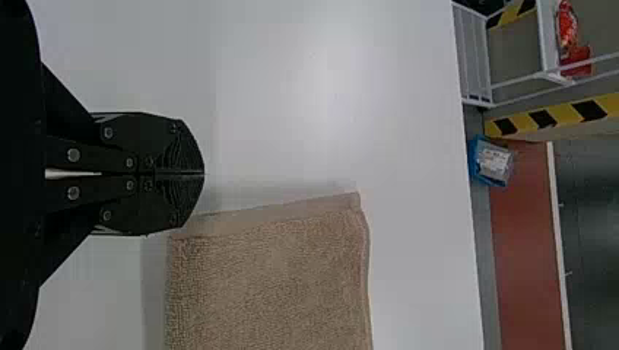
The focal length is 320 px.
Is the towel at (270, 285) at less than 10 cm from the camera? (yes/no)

No

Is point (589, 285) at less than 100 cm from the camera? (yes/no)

No

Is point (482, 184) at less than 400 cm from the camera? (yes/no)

Yes

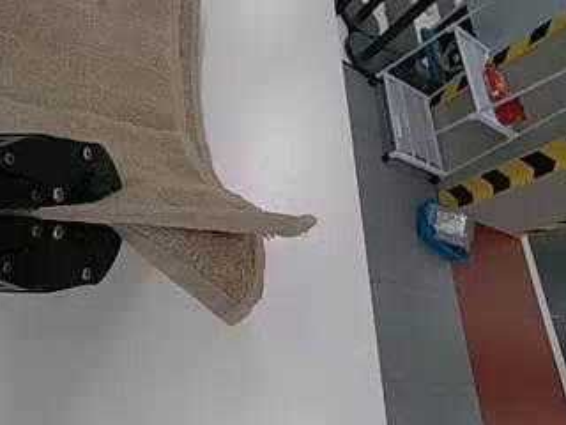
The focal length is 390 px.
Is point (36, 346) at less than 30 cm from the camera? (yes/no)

Yes

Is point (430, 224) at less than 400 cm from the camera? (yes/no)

Yes

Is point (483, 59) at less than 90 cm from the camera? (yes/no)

No

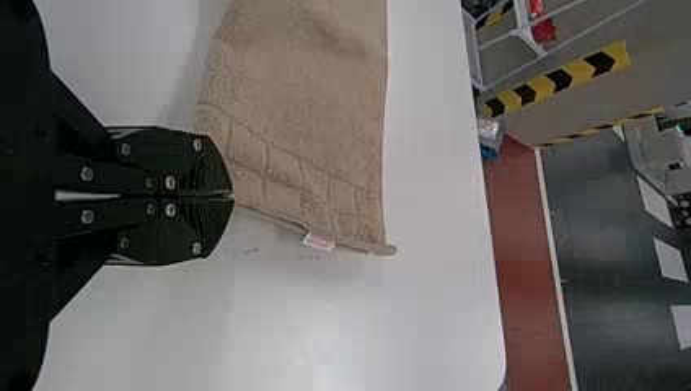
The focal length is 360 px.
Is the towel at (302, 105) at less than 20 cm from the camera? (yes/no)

No

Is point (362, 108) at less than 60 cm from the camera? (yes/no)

Yes

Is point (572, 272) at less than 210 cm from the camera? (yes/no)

No

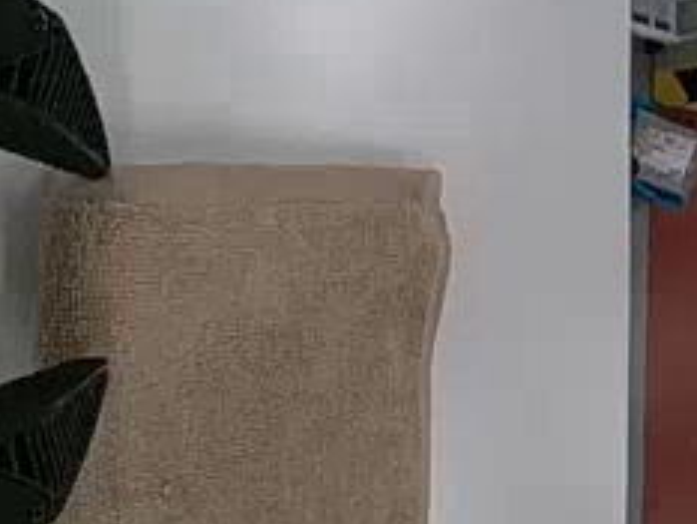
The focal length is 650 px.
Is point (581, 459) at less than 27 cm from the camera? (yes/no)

No

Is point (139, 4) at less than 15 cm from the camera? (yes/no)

No

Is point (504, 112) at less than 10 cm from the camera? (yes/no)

No

